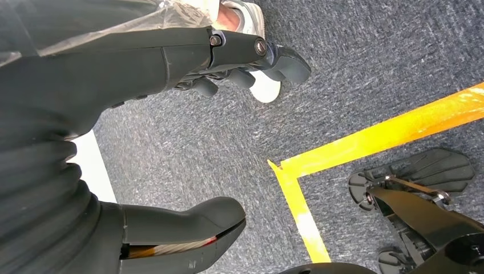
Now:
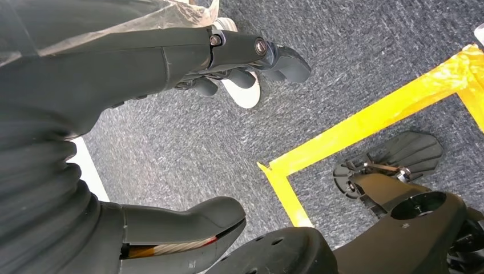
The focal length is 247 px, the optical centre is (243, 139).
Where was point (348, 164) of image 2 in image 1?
[366, 174]
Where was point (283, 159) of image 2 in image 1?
[296, 160]
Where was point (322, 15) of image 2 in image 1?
[359, 12]
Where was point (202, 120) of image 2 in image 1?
[214, 109]
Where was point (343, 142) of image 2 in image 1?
[364, 150]
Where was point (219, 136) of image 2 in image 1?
[230, 128]
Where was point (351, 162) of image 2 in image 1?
[370, 172]
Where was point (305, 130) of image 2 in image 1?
[324, 133]
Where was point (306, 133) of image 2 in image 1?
[325, 136]
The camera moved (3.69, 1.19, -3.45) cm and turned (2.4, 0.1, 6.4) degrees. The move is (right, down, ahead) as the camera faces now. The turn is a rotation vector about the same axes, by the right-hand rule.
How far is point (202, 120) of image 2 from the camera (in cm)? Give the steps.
Match in image 1: (214, 109)
Lens distortion: small
Corrected for the turn = (214, 109) rotated by (-2.4, -0.1, -6.4) degrees = (211, 123)
Shift in x = 211 - 202 = 9 px, too small to triangulate
Estimated depth ~ 85.8 cm
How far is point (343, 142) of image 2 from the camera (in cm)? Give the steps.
Match in image 1: (364, 150)
Lens distortion: small
Corrected for the turn = (364, 150) rotated by (-2.4, -0.1, -6.4) degrees = (365, 147)
Shift in x = 365 - 343 = 22 px
Pixels from centre = 365 - 243 = 122 px
Depth = (focal length * move right - pixels from centre * move ahead) / shift = (247 * 3.69 - 122 * (-3.45)) / 22 = (911.43 - (-420.9)) / 22 = 1332.33 / 22 = 60.6 cm
